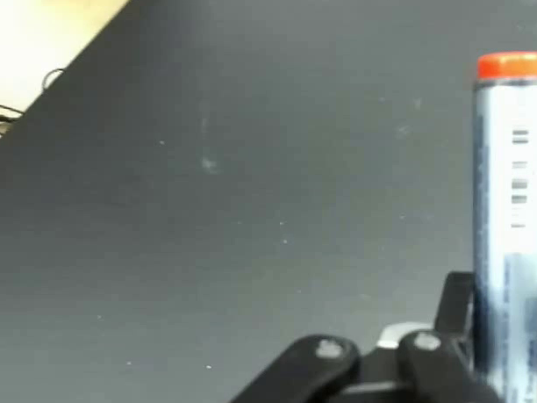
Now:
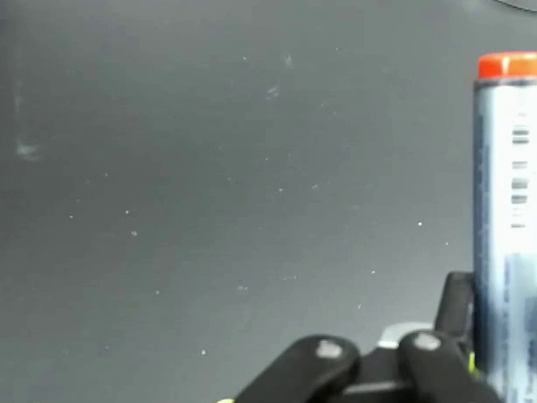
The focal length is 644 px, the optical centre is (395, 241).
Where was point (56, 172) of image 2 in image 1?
[230, 185]
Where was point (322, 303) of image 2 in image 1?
[427, 316]
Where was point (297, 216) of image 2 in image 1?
[413, 241]
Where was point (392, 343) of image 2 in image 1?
on the gripper
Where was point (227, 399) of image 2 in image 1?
hidden
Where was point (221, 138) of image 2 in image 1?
[358, 167]
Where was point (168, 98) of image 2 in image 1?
[318, 129]
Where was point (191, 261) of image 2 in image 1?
[328, 269]
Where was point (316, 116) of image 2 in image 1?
[436, 155]
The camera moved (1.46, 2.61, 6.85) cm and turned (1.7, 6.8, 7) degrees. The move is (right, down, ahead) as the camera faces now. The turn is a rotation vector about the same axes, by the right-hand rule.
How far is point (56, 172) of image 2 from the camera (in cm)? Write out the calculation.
Match in image 1: (230, 185)
Lens distortion: small
Without the rotation = (230, 185) rotated by (-1.7, -6.8, -7) degrees = (141, 228)
Disparity in x = 141 - 56 = 85 px
Pixels from centre = 141 - 395 = -254 px
Depth = (focal length · move right - pixels from centre · move ahead) / disparity = (644 · 1.46 - (-254) · 6.85) / 85 = (940.24 - (-1739.9)) / 85 = 2680.14 / 85 = 31.5 cm
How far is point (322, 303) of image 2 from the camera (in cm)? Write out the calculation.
Match in image 1: (427, 316)
Lens distortion: small
Without the rotation = (427, 316) rotated by (-1.7, -6.8, -7) degrees = (361, 336)
Disparity in x = 361 - 322 = 39 px
Pixels from centre = 361 - 395 = -34 px
Depth = (focal length · move right - pixels from centre · move ahead) / disparity = (644 · 1.46 - (-34) · 6.85) / 39 = (940.24 - (-232.9)) / 39 = 1173.14 / 39 = 30.1 cm
